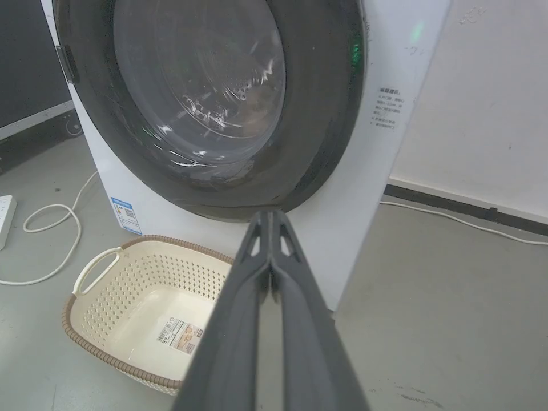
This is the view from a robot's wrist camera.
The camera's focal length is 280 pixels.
[request] whether the surface at (132,88) is farther from the viewer than the surface at (442,309)
[reply] nope
[request] Say the depth of the surface at (403,25). Measure in centimetres.
[reply] 28.7 centimeters
[request] The surface at (209,158) and the surface at (544,168): which is further from the camera?
[reply] the surface at (544,168)
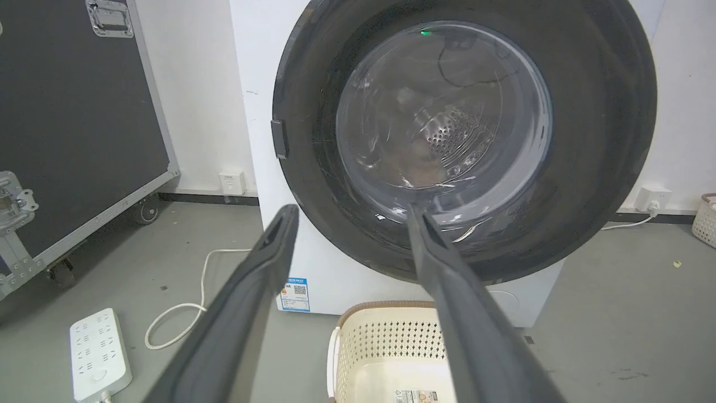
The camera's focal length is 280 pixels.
[request] whether the surface at (191,215) is farther from the viewer than the surface at (356,59)
[reply] yep
[request] Say the depth of the surface at (287,80). Measure in centimetres.
[reply] 40.0 centimeters
[request] The surface at (634,150) and the surface at (166,232): which is further from the camera?
[reply] the surface at (166,232)
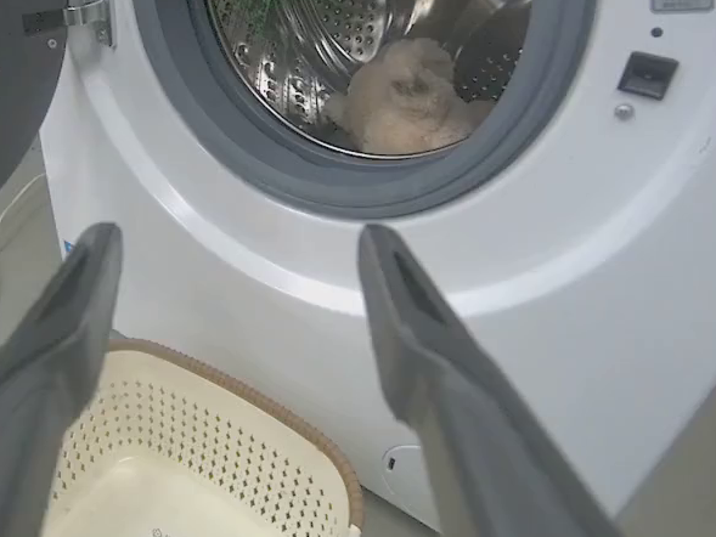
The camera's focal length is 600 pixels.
[request] whether the surface at (409,289) is farther from the viewer than the surface at (655,224)
[reply] nope
[request] Say the depth of the surface at (62,303). Measure in centimetres.
[reply] 8.3 centimeters
[request] The surface at (44,376) and the surface at (674,269): which is further from the camera?
[reply] the surface at (674,269)
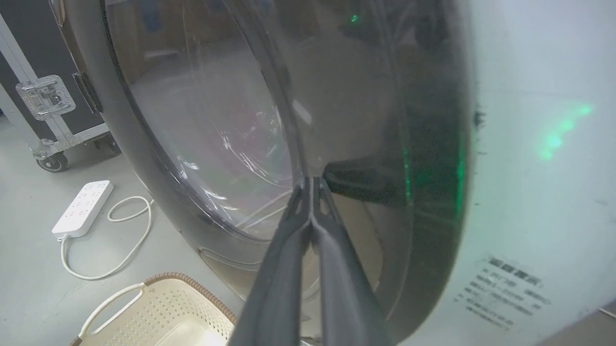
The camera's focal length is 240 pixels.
[request] whether the surface at (95,30) is farther from the viewer than the surface at (74,326)
[reply] nope
[request] Say the depth of the surface at (509,88). Measure in centimetres.
[reply] 7.4 centimeters
[request] The surface at (168,115) and the surface at (199,318): which is further from the camera?
[reply] the surface at (199,318)
